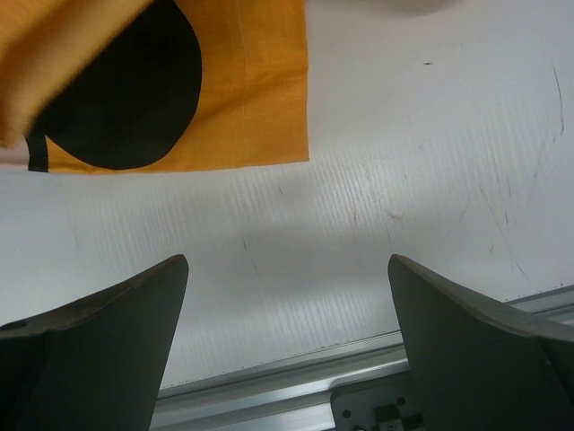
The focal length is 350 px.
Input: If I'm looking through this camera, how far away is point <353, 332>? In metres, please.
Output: About 0.258 m.
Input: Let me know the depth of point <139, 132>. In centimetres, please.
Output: About 24.9 cm.
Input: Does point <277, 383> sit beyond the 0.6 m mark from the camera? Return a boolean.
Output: False
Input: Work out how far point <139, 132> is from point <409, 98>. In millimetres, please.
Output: About 194 mm.
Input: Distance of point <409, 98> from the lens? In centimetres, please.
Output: About 24.8 cm.
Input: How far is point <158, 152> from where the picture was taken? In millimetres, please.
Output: About 249 mm.
